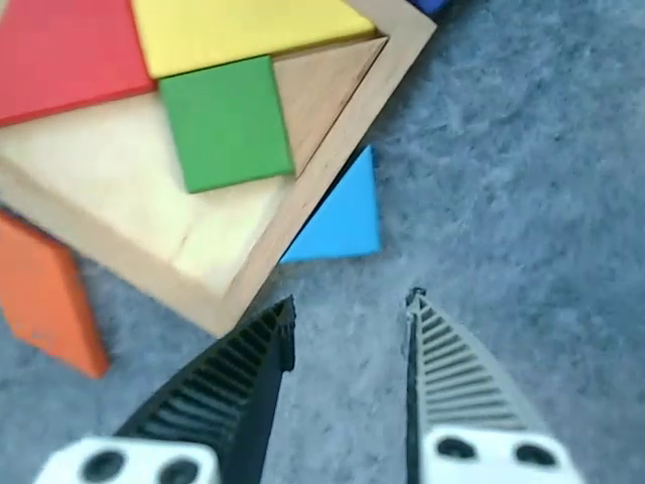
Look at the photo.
### what's the real distance the green square at pixel [227, 120] to the square wooden tray at pixel [392, 61]
(Unit: millimeters)
54 mm

### Check whether the width of the green square is under 80 mm. Write 1 for yes and 0 for no.
1

